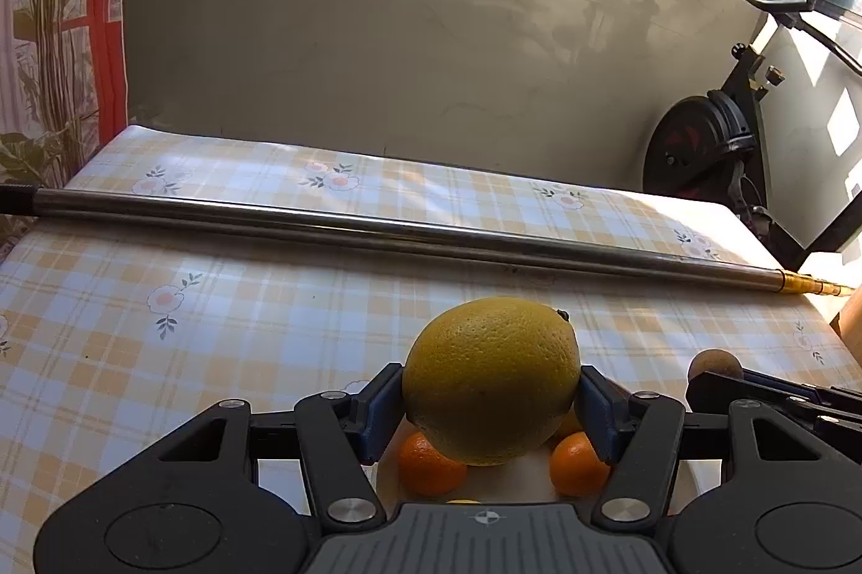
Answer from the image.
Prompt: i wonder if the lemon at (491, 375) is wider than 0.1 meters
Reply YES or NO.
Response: NO.

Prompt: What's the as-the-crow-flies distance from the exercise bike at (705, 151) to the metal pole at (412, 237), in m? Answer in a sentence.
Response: I'd say 1.134 meters.

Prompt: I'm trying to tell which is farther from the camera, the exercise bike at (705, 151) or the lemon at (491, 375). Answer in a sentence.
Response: I think the exercise bike.

